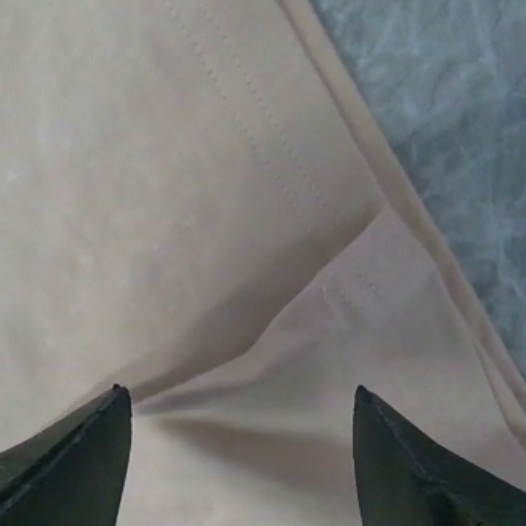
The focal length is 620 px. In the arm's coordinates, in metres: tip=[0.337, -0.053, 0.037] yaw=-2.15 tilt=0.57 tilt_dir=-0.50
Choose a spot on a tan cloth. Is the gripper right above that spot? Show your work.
Tan cloth: pixel (46, 180)
Where the gripper would land: (246, 371)
Error right in the image ≈ -0.053 m
Error up in the image ≈ 0.051 m
Image right, in the arm's axes = (cos(yaw), sin(yaw)) = (cos(-2.15), sin(-2.15)) = (-0.547, -0.837)
Image up, in the arm's axes = (-sin(yaw), cos(yaw)) = (0.837, -0.547)
Move = error right × image right + error up × image up = -0.053 × (-0.547, -0.837) + 0.051 × (0.837, -0.547) = (0.072, 0.016) m
Goal = tip + move = (0.337, -0.053) + (0.072, 0.016) = (0.409, -0.037) m
Length of the move = √(0.072² + 0.016²) = 0.074 m
Lined up (within 0.02 m)? 0.074 ≥ 0.02, so no
